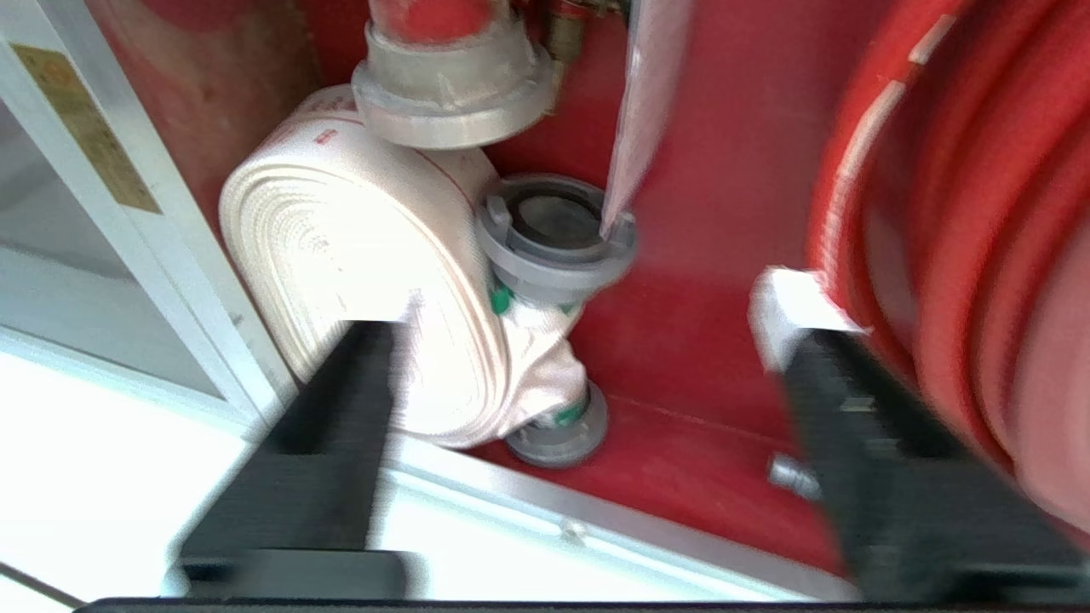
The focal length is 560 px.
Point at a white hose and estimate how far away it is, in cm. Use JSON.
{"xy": [346, 207], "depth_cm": 32.9}
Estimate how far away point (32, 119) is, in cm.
29.2
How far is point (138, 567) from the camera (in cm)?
48.1
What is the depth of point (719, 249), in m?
0.410
